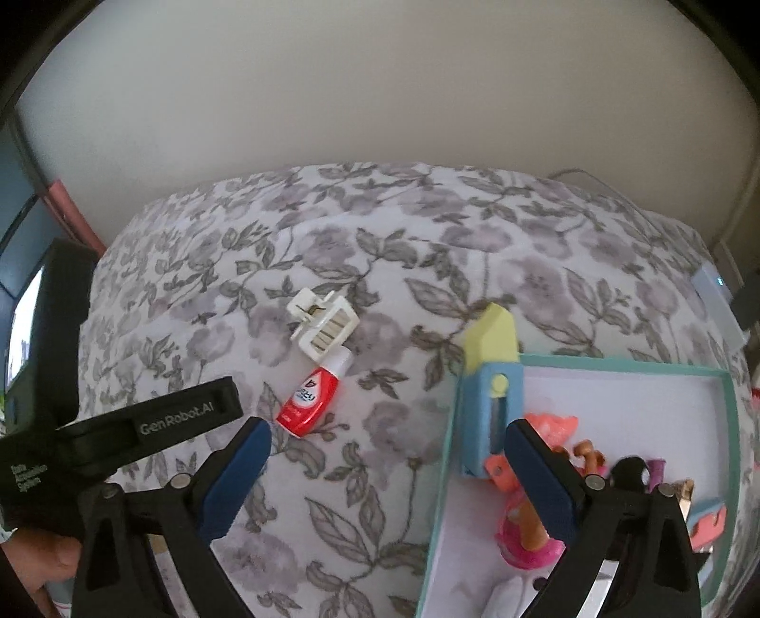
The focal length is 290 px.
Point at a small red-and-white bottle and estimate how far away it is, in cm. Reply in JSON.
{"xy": [313, 395], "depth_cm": 19.8}
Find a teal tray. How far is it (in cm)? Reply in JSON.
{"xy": [617, 369], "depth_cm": 16.5}
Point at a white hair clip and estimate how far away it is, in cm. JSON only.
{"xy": [322, 325], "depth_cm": 20.8}
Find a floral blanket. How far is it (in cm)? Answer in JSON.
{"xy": [380, 265], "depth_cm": 27.2}
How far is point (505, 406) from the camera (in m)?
0.160
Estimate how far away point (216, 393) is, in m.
0.106
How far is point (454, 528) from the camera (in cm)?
15.4
